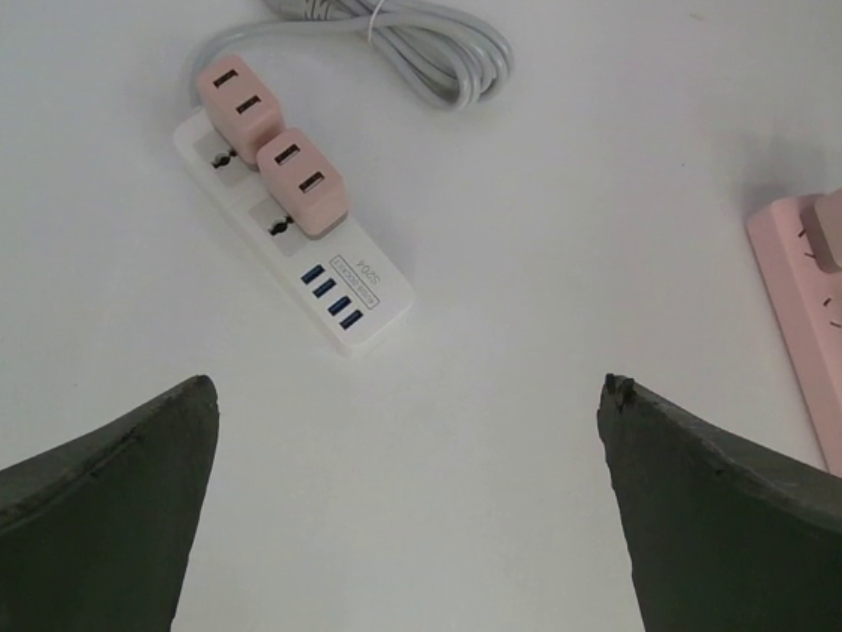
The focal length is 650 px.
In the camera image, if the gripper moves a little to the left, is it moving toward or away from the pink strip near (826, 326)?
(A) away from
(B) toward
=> A
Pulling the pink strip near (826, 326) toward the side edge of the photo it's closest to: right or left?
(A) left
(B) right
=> B
